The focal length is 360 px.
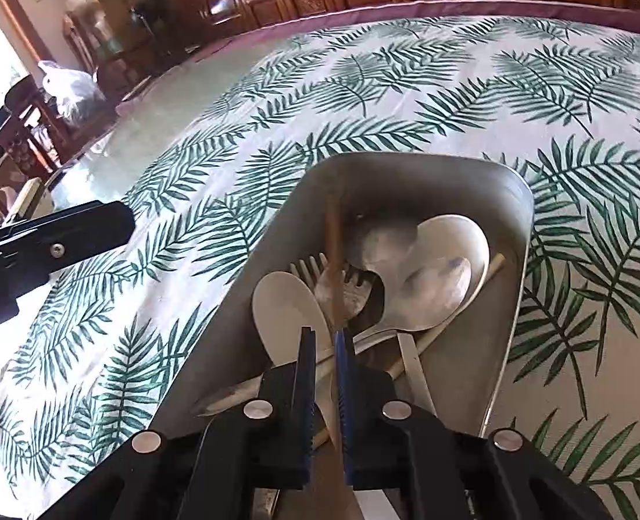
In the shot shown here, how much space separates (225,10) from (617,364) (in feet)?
5.854

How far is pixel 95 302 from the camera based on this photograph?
28.9 cm

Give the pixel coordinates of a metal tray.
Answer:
(511, 325)

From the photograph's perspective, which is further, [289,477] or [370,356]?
[370,356]

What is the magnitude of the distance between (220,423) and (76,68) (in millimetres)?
2154

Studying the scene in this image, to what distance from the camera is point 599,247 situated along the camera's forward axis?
0.159 meters

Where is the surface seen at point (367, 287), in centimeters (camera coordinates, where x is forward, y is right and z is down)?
(17.6, 2.3, 1.3)

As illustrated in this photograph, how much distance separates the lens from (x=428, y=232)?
179 millimetres

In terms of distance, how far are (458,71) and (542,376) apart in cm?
31.2

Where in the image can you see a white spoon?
(285, 307)

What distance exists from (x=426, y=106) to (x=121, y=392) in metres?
0.343

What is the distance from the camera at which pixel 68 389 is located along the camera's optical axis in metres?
0.233

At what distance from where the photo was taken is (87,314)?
0.926 ft

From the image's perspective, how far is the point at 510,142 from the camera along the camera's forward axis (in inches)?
9.13

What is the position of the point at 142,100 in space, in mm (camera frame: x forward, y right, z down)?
(729, -432, -384)

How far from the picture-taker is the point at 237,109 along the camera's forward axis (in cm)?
43.6

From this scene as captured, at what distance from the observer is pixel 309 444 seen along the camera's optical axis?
7.4 cm

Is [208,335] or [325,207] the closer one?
[208,335]

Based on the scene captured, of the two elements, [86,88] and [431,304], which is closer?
[431,304]
